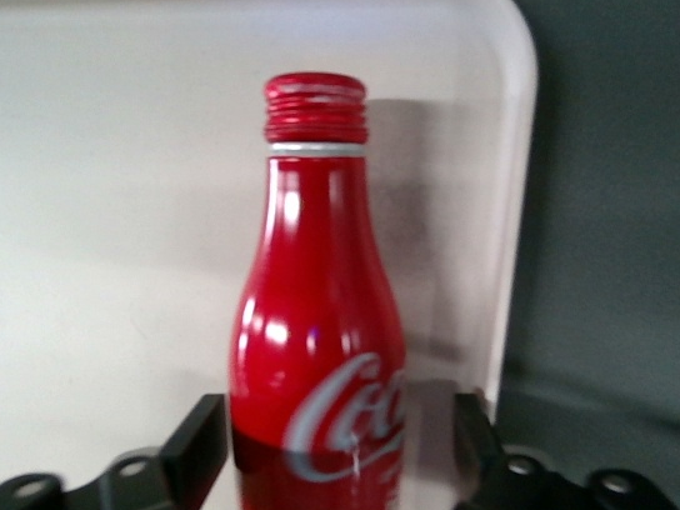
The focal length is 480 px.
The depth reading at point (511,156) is 14.2 cm.
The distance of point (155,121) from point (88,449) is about 15.1 cm.
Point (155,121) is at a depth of 18.6 cm.
